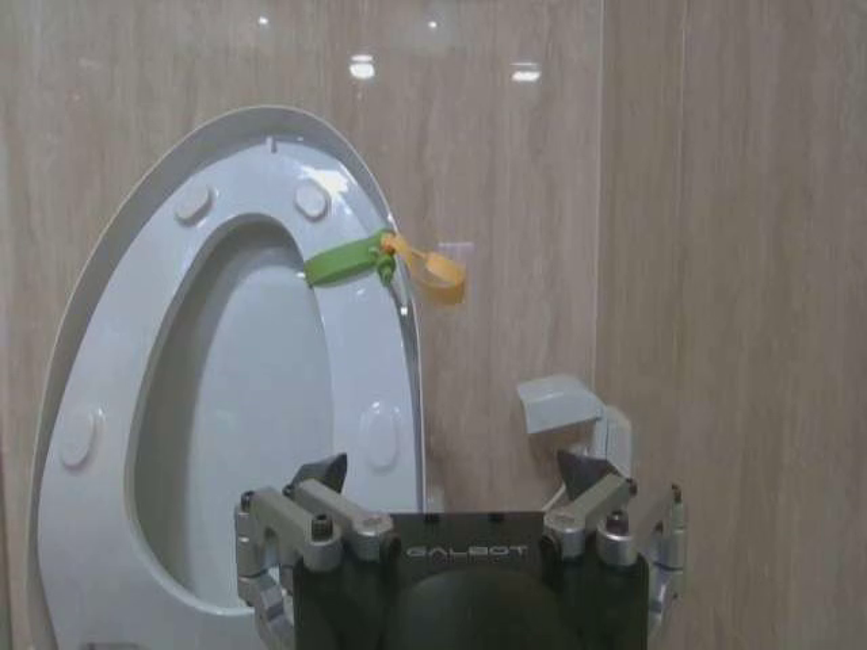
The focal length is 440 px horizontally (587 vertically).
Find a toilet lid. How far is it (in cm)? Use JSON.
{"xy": [206, 375], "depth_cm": 49.0}
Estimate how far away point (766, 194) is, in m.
0.383
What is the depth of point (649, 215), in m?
0.589
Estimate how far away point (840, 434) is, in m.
0.309
